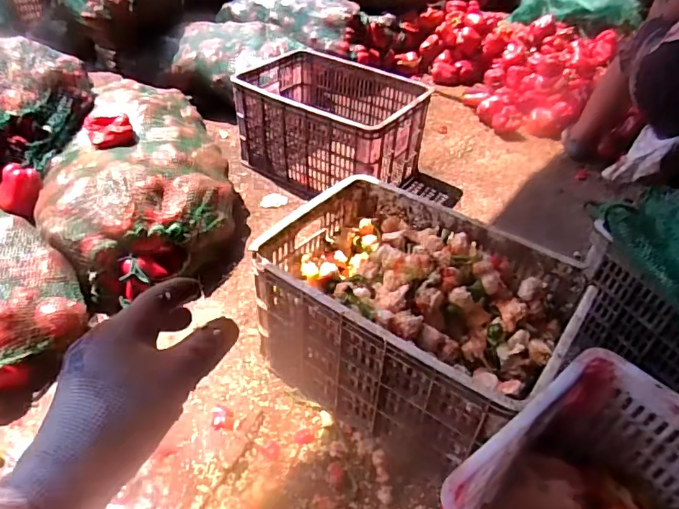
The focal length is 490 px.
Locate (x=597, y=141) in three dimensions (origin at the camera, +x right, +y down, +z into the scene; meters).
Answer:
(0.913, -0.400, 1.746)

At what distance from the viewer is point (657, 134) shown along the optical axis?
134.5 cm

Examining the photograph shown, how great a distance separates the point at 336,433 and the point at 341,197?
0.473 m

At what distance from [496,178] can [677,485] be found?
117.0 centimetres

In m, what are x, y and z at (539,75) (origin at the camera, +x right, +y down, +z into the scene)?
(0.908, -0.813, 2.235)

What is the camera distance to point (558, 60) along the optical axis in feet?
7.080

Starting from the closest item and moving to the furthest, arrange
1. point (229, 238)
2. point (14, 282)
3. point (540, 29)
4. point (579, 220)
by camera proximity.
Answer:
point (14, 282) < point (229, 238) < point (579, 220) < point (540, 29)

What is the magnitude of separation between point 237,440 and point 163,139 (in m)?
0.844

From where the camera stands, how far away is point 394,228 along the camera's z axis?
1.009m

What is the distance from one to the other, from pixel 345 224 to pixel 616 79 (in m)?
1.152

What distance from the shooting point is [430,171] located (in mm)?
1722

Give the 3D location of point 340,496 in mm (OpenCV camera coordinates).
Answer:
(2, 410, 835)

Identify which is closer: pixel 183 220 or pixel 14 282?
pixel 14 282

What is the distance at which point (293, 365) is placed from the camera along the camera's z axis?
38.15 inches

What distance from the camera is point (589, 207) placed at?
1.081 m

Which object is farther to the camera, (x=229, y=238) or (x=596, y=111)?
(x=596, y=111)

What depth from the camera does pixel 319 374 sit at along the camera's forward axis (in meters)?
0.920

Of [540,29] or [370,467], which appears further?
[540,29]

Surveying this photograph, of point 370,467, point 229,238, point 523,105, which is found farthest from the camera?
point 523,105

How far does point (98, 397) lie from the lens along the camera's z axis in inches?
9.81

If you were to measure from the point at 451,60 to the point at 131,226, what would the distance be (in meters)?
1.840

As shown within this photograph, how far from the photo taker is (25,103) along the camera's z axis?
4.227ft

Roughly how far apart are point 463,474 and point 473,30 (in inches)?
89.66
